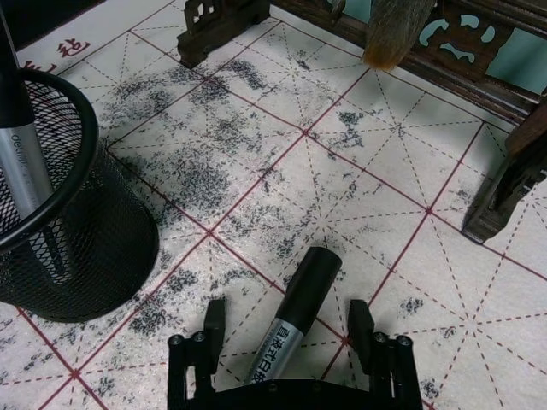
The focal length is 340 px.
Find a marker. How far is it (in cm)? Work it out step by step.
Pixel: (312, 281)
Edge pixels: (277, 312), (309, 328)
Apparent span = sqrt((309 - 277)^2 + (328 - 312)^2) = 36 px
True span ≈ 1.8 cm
Depth = focal length * true span / apparent span = 340 * 1.8 / 36 = 17.0 cm
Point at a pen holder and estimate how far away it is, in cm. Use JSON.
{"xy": [94, 228], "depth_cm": 13.7}
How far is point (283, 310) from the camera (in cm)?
17.2
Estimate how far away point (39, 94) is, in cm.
14.2
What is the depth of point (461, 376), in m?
0.170
